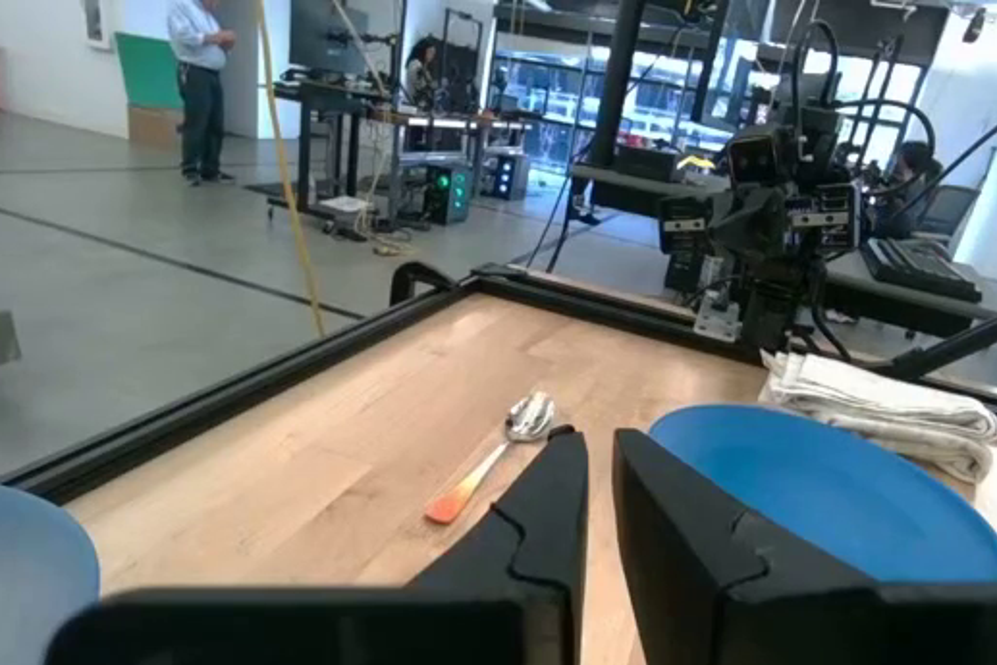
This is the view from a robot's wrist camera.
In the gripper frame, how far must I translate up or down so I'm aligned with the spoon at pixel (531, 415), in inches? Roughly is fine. Shift 6 inches down.
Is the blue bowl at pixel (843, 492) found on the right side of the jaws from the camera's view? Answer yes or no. yes
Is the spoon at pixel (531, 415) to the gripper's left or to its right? Pretty sure it's left.
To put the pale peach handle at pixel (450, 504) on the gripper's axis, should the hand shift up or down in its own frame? It's down.
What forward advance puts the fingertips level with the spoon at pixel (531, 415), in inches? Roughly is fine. That'd be 14 inches.
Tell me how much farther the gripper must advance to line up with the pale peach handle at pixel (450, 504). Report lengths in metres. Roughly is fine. Close to 0.24 metres.
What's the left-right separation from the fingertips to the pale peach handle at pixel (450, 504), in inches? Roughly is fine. 3 inches left, more or less.
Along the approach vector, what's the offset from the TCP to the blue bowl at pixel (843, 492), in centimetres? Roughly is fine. Around 31 centimetres forward.
